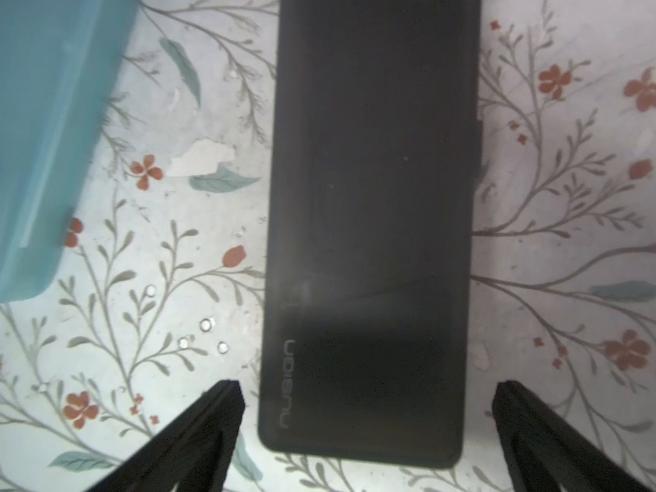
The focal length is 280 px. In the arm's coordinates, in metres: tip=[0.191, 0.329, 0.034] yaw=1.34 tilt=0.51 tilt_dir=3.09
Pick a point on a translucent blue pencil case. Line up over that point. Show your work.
Translucent blue pencil case: pixel (52, 45)
Where the gripper would land: (372, 382)
Gap right in the image ≈ -0.134 m
Gap up in the image ≈ 0.128 m
Image right, in the arm's axes = (cos(yaw), sin(yaw)) = (cos(1.34), sin(1.34)) = (0.229, 0.973)
Image up, in the arm's axes = (-sin(yaw), cos(yaw)) = (-0.973, 0.229)
Move = gap right × image right + gap up × image up = -0.134 × (0.229, 0.973) + 0.128 × (-0.973, 0.229) = (-0.155, -0.101) m
New position = tip + move = (0.191, 0.329) + (-0.155, -0.101) = (0.036, 0.228) m
Distance to move = √((-0.155)² + (-0.101)²) = 0.185 m
Lined up to begin with (within 0.02 m)? 0.185 ≥ 0.02, so no
